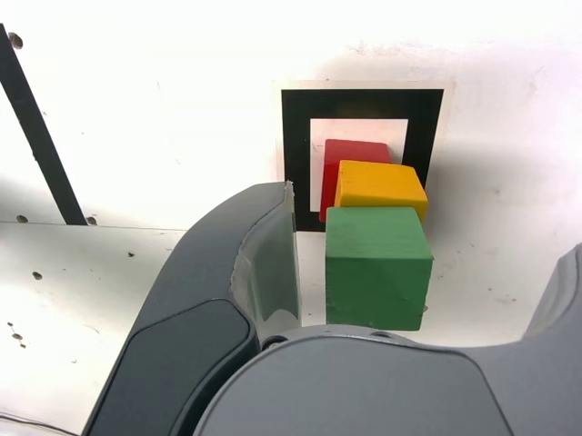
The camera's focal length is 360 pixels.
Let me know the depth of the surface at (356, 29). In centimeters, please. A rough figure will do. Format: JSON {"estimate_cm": 20}
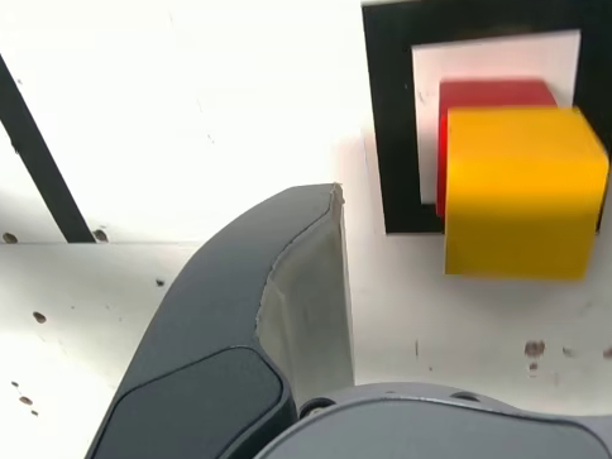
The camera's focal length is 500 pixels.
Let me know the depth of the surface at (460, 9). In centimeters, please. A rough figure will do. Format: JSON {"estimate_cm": 18}
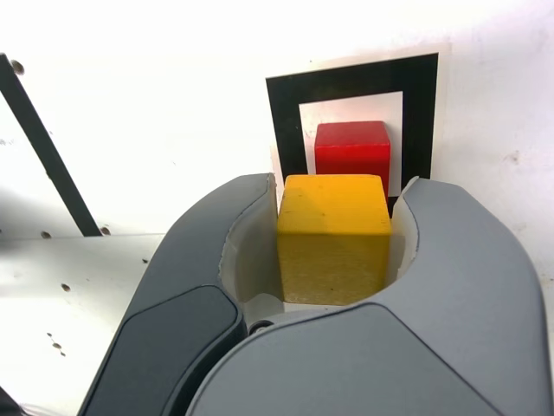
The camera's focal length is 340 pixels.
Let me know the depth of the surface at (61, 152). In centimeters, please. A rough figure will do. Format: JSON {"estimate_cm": 26}
